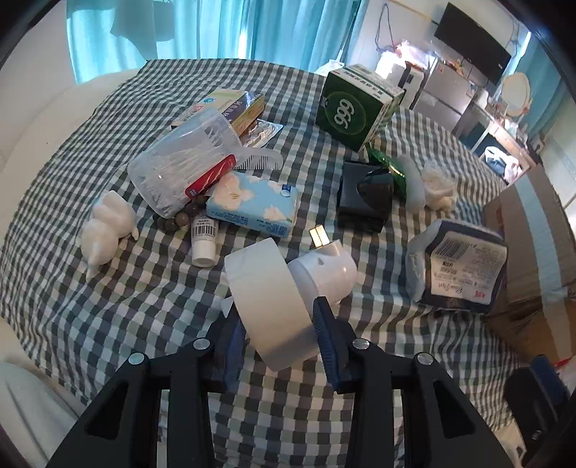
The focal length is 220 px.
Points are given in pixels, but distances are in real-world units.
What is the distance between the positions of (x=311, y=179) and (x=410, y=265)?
13.3 centimetres

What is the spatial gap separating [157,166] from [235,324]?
13.2 centimetres

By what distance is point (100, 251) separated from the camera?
0.435 feet

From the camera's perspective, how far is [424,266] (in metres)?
0.16

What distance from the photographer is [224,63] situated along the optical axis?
0.31 metres

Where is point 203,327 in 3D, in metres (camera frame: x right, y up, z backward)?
(-0.056, -0.059, -0.149)

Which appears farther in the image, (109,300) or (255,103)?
(255,103)

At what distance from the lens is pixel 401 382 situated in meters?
0.06

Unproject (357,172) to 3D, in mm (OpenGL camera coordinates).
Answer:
(76, 72, -199)

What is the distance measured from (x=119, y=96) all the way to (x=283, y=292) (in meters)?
0.46

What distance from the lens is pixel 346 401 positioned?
0.451 ft

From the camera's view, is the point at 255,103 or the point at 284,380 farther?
the point at 255,103

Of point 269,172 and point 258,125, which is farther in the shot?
point 258,125

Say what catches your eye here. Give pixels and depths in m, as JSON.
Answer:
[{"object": "tape roll", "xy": [268, 306], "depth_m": 0.101}]

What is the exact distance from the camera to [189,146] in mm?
152

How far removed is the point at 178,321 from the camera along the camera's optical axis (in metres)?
0.14

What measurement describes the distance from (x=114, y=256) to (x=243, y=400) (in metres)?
0.17

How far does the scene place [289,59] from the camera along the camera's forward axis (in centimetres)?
144.4
